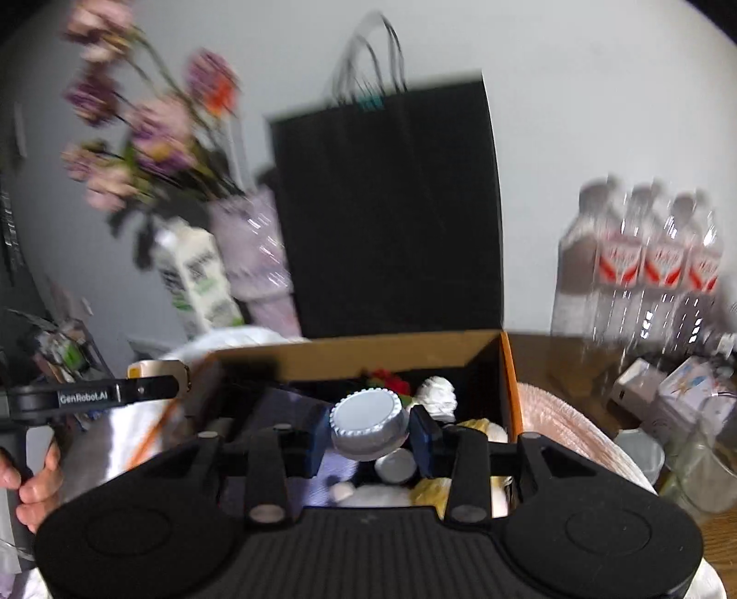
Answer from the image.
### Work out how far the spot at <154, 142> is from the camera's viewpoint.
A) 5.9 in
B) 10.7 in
B) 10.7 in

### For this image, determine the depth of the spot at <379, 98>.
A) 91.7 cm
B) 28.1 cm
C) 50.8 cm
B) 28.1 cm

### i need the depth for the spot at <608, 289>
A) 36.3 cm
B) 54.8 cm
A) 36.3 cm

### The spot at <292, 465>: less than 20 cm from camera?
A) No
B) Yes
B) Yes

